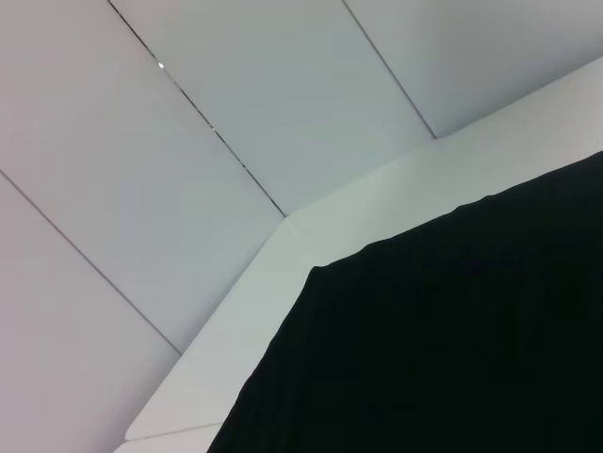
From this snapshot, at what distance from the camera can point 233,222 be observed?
3.678ft

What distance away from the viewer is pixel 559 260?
0.486 meters

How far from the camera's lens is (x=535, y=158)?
673 mm

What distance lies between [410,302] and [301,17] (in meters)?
0.535

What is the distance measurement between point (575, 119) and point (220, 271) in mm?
655

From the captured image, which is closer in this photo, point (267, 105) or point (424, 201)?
point (424, 201)

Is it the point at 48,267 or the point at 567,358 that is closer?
the point at 567,358

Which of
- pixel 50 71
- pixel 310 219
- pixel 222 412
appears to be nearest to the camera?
pixel 222 412

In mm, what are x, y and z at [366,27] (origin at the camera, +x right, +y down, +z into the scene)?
(91, -309, 883)

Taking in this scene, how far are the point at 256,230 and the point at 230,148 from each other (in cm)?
17.3

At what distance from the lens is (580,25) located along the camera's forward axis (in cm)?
78.4

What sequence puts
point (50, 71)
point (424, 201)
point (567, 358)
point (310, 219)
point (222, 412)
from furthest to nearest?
1. point (310, 219)
2. point (50, 71)
3. point (424, 201)
4. point (222, 412)
5. point (567, 358)

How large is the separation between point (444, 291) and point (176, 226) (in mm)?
604

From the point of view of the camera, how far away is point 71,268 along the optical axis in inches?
35.07

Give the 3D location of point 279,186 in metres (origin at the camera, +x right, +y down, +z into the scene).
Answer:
(-0.056, -0.086, 1.157)

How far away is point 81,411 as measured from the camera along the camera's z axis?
83.1 cm

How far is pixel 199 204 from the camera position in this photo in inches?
42.45

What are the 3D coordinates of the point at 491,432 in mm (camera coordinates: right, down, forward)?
(124, 137, 388)

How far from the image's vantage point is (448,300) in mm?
548

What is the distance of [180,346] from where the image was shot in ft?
3.189

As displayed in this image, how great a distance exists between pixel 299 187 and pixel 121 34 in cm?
42.8

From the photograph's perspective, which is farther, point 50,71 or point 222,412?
point 50,71

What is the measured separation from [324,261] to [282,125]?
1.059ft
